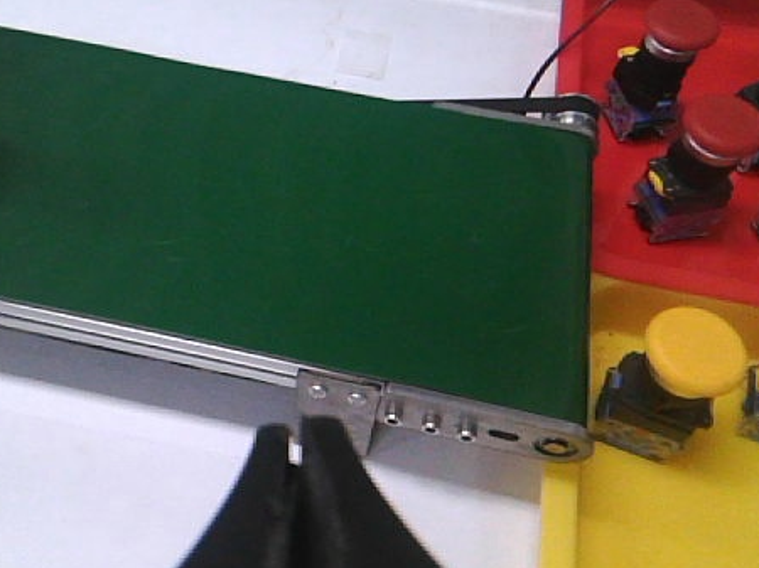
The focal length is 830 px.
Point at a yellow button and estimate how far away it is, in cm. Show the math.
Location: (697, 356)
Edges: (645, 352), (746, 352)
Span in the image = 746 - 645 = 101 px
Physical span ≈ 3.7 cm
Distance = focal length · physical span / span in the image = 830 · 3.7 / 101 = 30.4 cm
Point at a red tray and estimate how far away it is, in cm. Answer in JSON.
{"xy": [727, 263], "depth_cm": 43.2}
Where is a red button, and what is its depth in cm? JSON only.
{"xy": [682, 26], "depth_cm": 42.3}
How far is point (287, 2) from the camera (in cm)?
54.3
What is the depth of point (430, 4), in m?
0.545
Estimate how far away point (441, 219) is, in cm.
35.9
